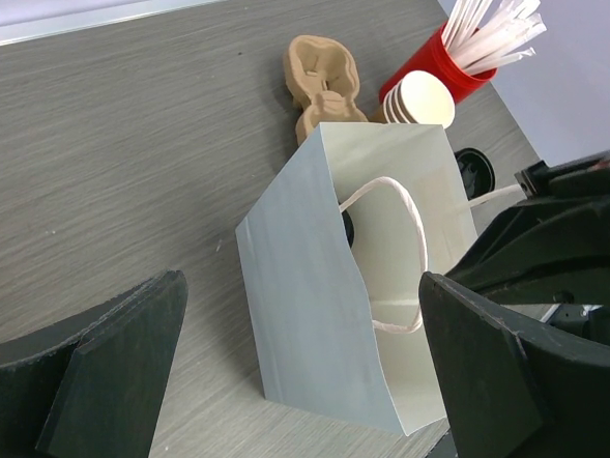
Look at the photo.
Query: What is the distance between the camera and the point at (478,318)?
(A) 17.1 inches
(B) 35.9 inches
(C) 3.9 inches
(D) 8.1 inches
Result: C
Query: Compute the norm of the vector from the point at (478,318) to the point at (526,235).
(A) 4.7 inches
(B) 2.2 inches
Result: A
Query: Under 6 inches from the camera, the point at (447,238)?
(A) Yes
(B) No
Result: B
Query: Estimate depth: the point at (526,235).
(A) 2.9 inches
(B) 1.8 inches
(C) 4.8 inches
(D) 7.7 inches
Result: D
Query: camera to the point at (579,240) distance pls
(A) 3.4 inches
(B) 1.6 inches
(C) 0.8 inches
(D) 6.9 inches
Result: D
